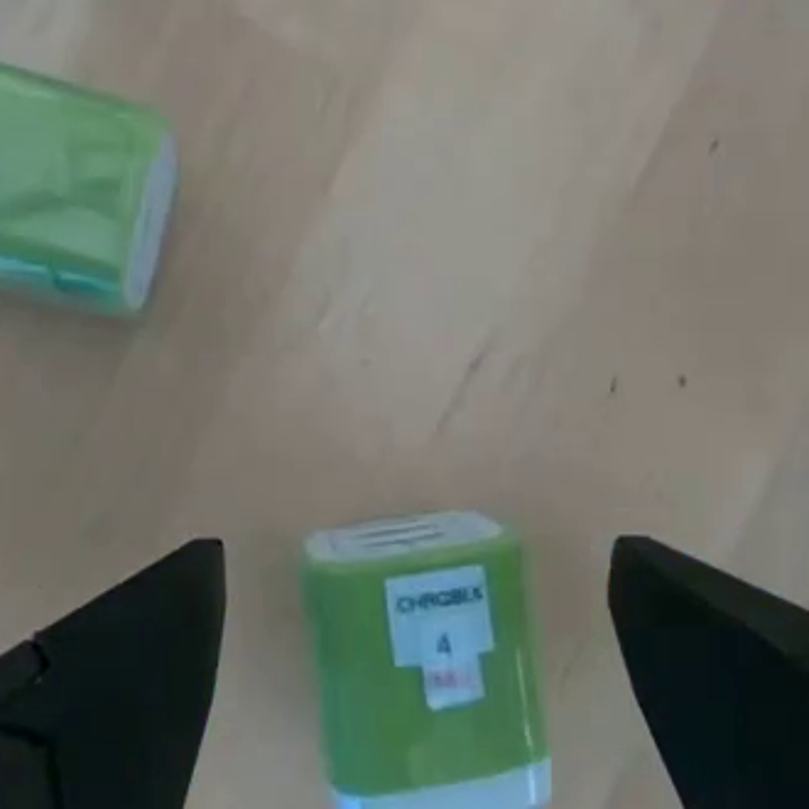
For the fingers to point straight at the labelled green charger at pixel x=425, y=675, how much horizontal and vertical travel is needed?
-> left: 0.0 cm; down: 1.4 cm
